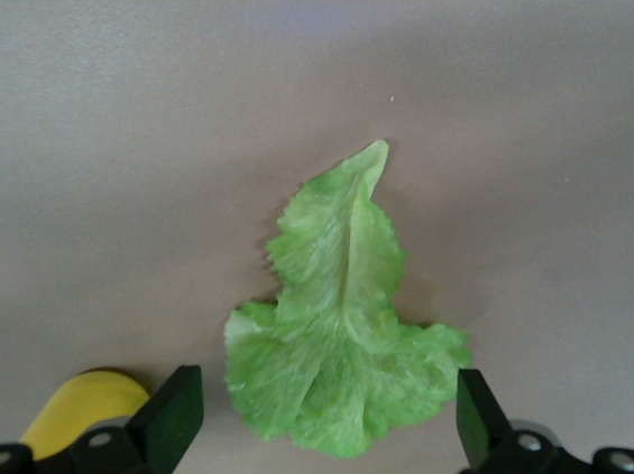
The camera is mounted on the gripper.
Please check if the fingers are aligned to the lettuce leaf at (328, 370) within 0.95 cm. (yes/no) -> no
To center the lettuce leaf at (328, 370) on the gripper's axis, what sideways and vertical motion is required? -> left 0.6 cm; down 2.2 cm
